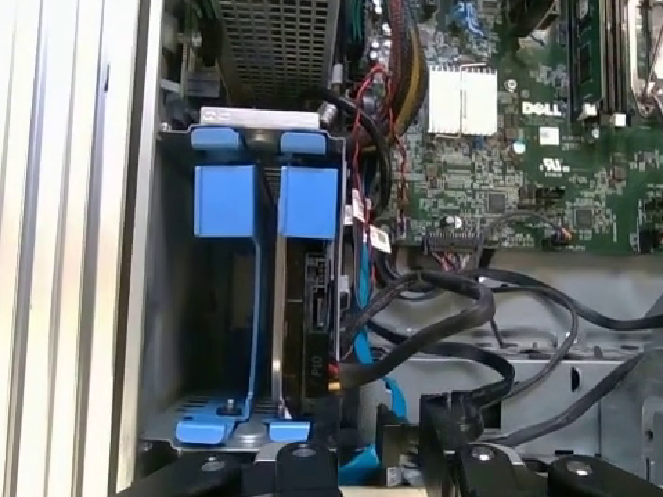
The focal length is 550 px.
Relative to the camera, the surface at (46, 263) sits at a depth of 13.2 inches.
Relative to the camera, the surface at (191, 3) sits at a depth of 8.8 inches.
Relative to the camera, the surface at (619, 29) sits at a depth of 14.0 inches.
